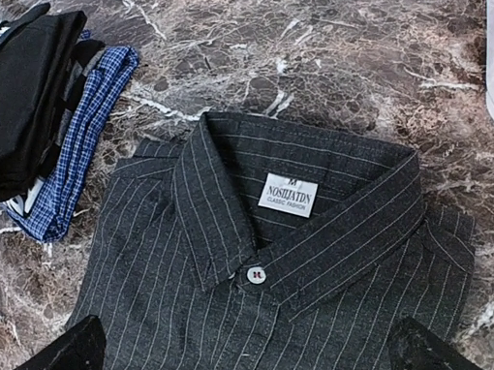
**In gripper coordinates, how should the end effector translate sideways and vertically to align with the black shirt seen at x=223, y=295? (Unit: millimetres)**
Left: 16 millimetres; down: 75 millimetres.

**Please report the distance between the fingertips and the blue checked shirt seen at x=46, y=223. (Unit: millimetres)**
263 millimetres.

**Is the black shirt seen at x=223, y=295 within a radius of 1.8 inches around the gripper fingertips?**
no

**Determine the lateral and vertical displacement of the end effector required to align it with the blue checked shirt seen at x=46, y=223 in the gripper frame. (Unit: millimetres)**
Left: 191 millimetres; down: 77 millimetres.

